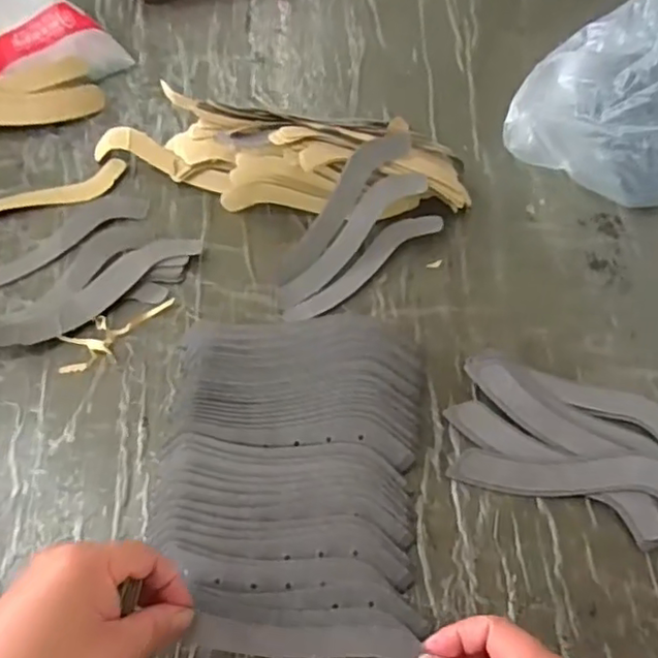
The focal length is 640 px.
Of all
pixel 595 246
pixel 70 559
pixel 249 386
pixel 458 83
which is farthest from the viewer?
pixel 458 83

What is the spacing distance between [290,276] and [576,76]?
0.293 metres

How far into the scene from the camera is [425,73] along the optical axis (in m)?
0.623

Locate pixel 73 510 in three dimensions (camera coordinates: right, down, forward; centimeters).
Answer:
(-16.6, 11.8, 39.7)

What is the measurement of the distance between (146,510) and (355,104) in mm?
401

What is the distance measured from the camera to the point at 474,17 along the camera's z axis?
664mm

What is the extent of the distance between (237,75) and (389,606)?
472 millimetres

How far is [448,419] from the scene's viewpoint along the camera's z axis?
1.464 ft

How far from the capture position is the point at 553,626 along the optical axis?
38.1 cm

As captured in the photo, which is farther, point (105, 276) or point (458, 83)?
point (458, 83)

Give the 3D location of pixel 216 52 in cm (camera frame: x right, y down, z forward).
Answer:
(-10.4, -25.0, 61.3)

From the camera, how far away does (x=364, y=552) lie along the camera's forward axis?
1.257ft

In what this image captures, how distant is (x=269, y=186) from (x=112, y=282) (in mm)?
142

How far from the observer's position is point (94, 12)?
632 mm

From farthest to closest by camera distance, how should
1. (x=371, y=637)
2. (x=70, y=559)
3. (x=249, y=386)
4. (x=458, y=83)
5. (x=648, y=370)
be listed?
(x=458, y=83)
(x=648, y=370)
(x=249, y=386)
(x=371, y=637)
(x=70, y=559)

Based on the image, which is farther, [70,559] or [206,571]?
[206,571]

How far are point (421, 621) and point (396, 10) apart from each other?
56.2cm

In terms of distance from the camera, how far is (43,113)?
54.5 cm

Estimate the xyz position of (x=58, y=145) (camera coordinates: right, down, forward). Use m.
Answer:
(-0.226, -0.151, 0.546)

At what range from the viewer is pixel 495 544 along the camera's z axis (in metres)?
0.403

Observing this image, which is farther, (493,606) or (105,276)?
(105,276)

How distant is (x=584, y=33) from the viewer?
598 mm

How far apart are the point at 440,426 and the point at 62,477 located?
25.8 cm
